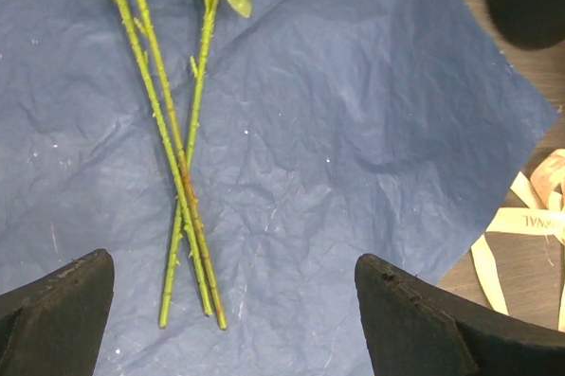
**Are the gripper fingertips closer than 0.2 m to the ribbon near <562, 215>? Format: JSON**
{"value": false}

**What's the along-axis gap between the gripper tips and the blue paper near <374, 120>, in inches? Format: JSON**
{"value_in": 7.9}

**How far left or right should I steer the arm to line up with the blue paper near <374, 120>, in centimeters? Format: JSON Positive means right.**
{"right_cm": 11.8}

